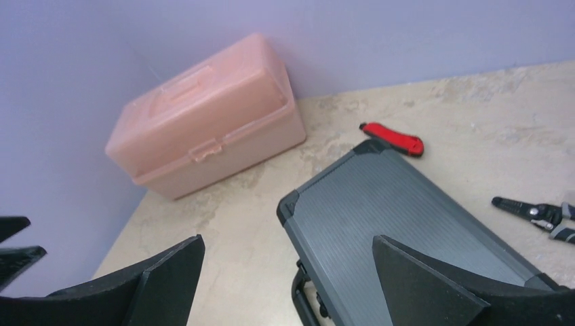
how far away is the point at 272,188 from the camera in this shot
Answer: 64.7 cm
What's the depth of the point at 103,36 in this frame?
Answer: 78.5 cm
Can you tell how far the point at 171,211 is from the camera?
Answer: 75.4 cm
